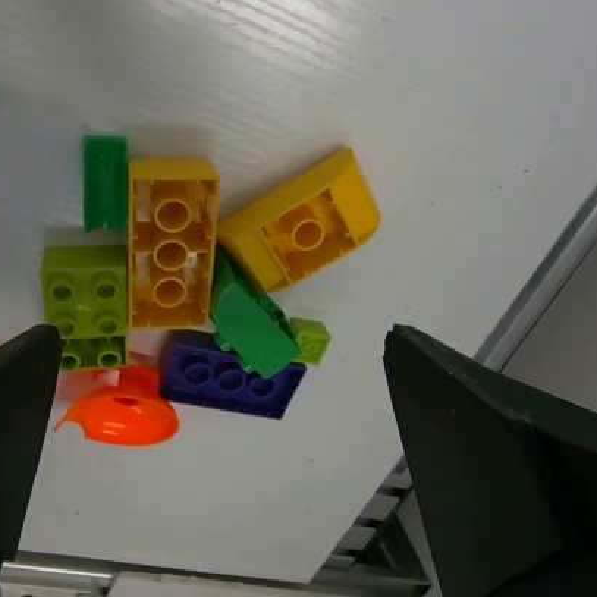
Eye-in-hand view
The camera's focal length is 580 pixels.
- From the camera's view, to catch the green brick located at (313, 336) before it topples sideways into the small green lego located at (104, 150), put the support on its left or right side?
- Left
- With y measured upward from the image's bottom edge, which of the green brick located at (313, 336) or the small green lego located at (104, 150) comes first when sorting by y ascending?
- The green brick
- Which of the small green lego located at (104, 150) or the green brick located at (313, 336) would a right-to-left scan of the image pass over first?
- The green brick
